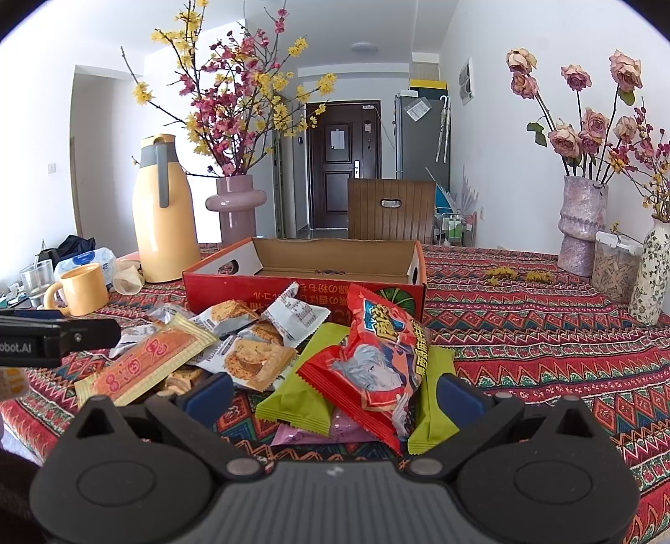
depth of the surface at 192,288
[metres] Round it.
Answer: 0.40 m
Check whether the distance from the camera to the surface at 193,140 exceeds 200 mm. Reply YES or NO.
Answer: YES
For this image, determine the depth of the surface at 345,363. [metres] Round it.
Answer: 0.23 m
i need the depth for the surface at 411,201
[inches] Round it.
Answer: 50 in
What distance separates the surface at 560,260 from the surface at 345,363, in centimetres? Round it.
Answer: 71 cm
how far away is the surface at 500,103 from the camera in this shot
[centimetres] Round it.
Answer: 129 cm
